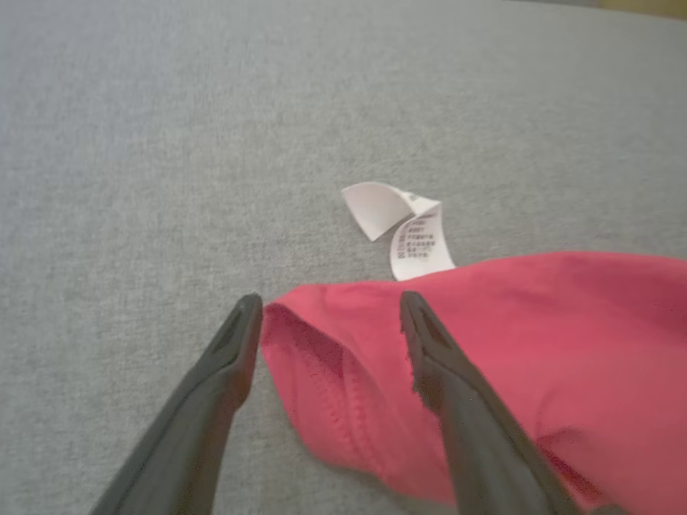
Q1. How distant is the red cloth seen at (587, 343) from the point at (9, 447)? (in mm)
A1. 194 mm

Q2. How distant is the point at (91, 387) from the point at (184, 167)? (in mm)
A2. 92 mm

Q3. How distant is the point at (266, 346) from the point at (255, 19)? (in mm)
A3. 199 mm

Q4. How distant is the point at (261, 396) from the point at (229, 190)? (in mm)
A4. 84 mm

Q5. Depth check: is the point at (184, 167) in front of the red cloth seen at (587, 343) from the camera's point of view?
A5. no

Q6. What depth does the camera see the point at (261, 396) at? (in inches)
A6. 4.4 in

